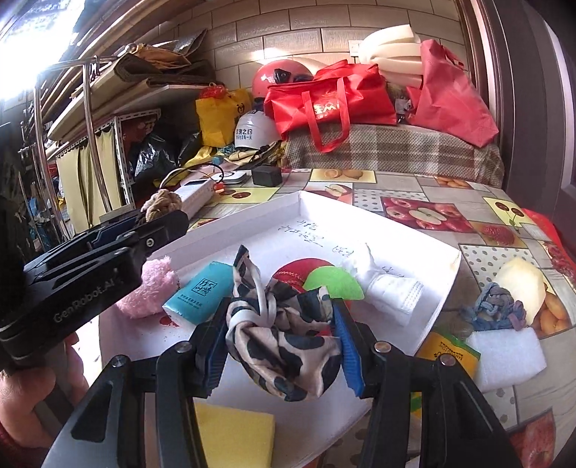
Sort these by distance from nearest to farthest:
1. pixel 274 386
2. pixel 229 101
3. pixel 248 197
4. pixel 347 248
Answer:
pixel 274 386
pixel 347 248
pixel 248 197
pixel 229 101

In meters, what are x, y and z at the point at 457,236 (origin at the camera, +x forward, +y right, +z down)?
(0.279, 0.256, 0.002)

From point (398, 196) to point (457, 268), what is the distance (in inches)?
11.09

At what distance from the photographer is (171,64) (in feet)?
2.313

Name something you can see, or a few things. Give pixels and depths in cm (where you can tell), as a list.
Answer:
- white mask [389,289]: 16.7 cm
- cow-print cloth [284,345]: 8.0 cm
- tray [247,214]: 30.8 cm
- yellow sponge [236,439]: 8.0 cm
- blue-grey braid [494,308]

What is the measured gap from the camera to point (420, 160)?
59.1 centimetres

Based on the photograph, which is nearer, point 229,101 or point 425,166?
point 425,166

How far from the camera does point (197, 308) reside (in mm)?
166

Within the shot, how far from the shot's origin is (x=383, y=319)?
0.578 feet

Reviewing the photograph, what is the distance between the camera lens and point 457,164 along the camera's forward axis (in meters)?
0.526

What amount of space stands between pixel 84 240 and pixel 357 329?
0.613ft

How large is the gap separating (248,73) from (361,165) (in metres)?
0.740

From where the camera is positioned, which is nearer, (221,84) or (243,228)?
(243,228)

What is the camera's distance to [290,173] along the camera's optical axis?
1.906ft

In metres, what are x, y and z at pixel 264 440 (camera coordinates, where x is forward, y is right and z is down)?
(0.080, -0.011, 0.103)

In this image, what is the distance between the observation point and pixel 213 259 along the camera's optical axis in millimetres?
277

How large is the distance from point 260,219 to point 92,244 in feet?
0.740

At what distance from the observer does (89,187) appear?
3.185 ft
